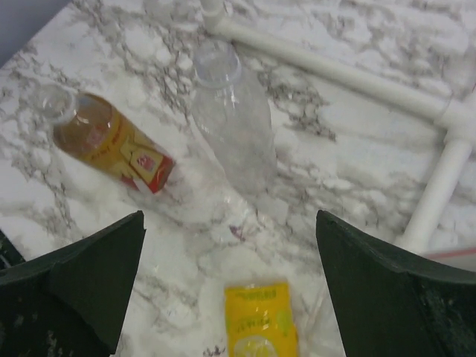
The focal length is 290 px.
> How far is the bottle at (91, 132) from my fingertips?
I estimate 17 centimetres.
